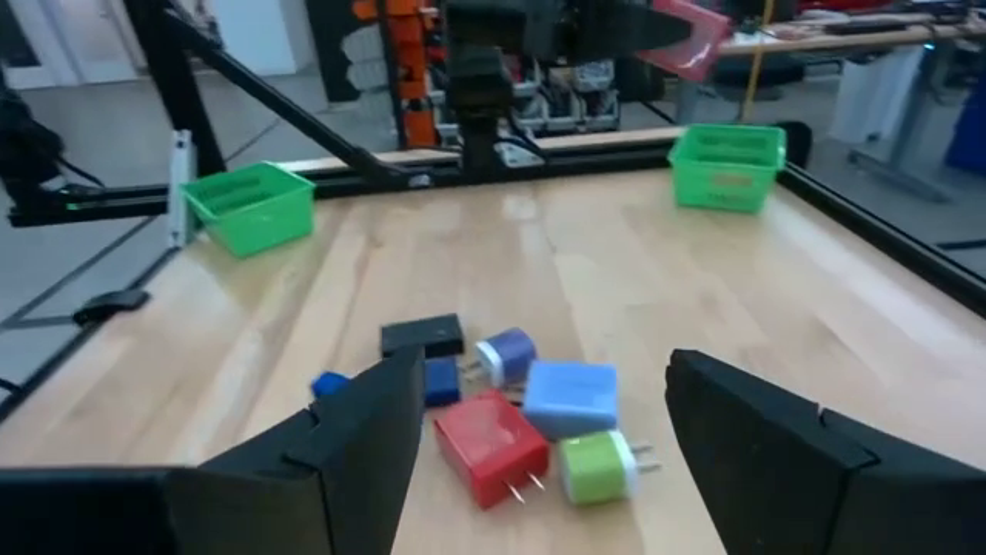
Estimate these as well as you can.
The end effector reaches the light-blue block located at 573,396 with its fingertips after moving 0.035 meters to the right, 0.112 meters down and 0.157 meters forward.
